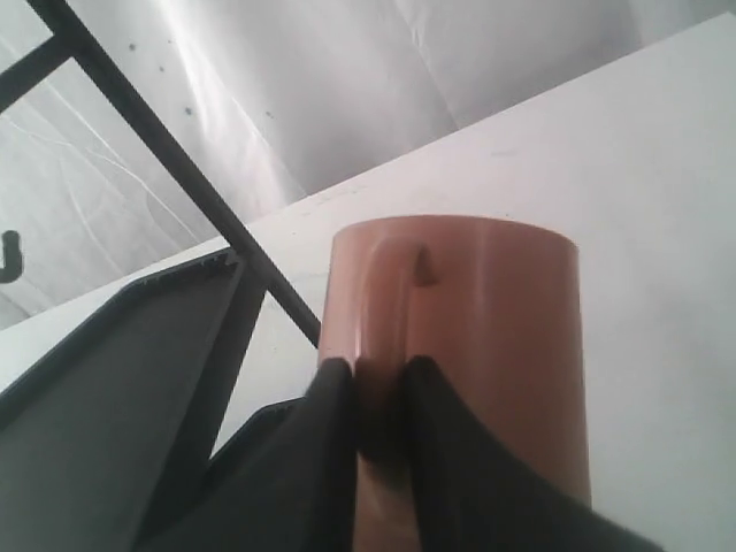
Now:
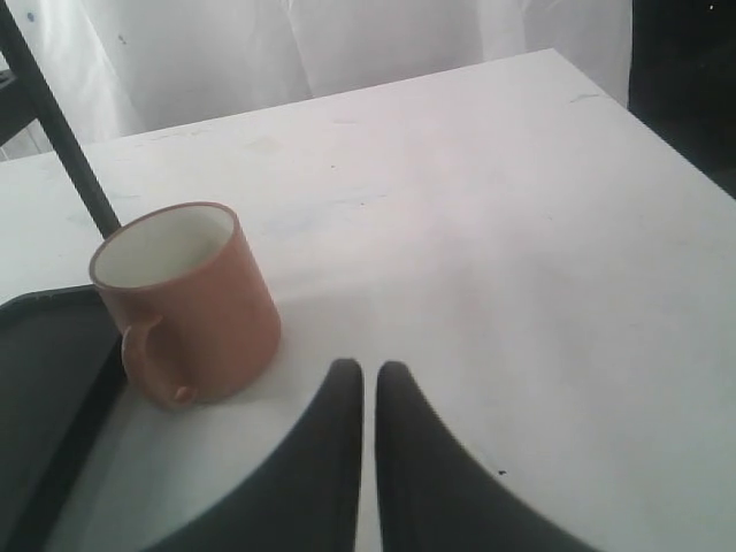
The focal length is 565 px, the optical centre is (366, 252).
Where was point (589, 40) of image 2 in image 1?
out of view
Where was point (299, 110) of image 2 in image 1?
[451, 151]
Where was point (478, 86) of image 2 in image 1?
[649, 89]
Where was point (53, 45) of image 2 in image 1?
[212, 132]
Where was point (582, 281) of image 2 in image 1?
out of view
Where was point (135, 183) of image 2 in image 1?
[314, 260]
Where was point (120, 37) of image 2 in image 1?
[267, 111]
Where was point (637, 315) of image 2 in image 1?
out of view
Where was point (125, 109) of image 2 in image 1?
[282, 173]
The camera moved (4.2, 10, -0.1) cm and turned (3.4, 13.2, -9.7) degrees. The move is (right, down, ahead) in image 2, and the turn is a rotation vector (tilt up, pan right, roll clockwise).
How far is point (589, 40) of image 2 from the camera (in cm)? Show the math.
In image 1: out of view, so can't triangulate
Depth by eye ≈ 78.8 cm
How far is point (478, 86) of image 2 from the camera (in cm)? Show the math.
In image 1: (649, 89)
Lens distortion: small
With the camera's turn undone = (649, 89) rotated by (-3.4, -13.2, 9.7) degrees = (517, 171)
Shift in y = 171 − 86 = 85 px
Pixels from centre = 171 − 252 = -81 px
Depth = (focal length × move down − pixels from centre × move ahead) ÷ shift = (565 × 10 − (-81) × (-0.1)) ÷ 85 = (5650 − 8.1) ÷ 85 = 5641.9 ÷ 85 = 66.4 cm
